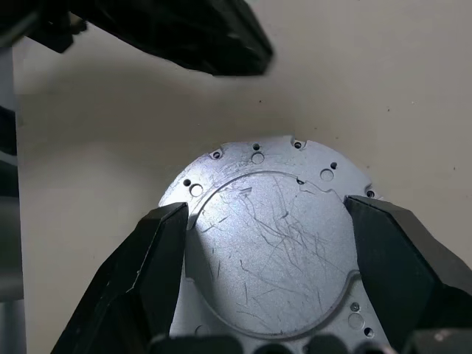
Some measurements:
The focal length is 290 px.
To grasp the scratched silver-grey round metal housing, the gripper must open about 5.6 centimeters.
